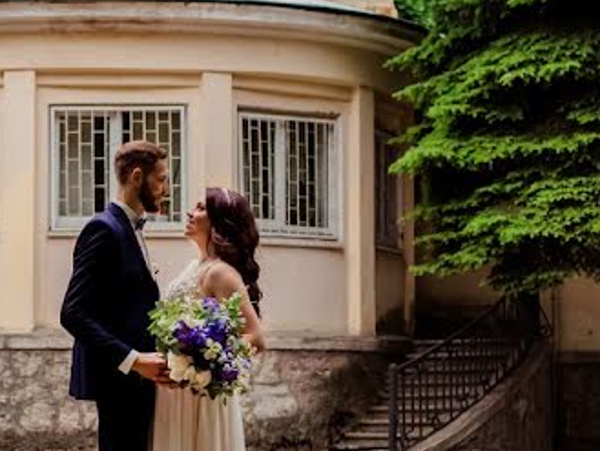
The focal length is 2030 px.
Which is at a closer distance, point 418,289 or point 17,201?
point 17,201

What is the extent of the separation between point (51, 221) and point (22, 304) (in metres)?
0.93

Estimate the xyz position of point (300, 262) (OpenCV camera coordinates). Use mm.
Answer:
(-2, 395, 22065)

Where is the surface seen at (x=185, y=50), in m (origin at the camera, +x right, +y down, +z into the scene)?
(-1.20, -1.83, 21.21)

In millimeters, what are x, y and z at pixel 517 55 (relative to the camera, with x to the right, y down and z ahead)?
(2223, -1741, 20936)

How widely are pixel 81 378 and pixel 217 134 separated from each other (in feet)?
42.4

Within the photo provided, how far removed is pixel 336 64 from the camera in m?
22.2

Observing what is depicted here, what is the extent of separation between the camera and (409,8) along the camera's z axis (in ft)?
91.1

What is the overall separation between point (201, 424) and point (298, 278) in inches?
532

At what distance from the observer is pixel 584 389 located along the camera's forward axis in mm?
24631

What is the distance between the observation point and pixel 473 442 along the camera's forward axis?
20989 mm

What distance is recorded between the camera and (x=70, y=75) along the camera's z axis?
69.2ft

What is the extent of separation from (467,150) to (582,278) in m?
3.86

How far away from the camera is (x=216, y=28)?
21.1 metres

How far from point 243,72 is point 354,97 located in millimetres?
1605

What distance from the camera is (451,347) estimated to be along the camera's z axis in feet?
72.5

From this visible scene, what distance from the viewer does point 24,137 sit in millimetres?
20938

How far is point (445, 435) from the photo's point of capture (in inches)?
815

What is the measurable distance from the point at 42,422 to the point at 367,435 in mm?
3446
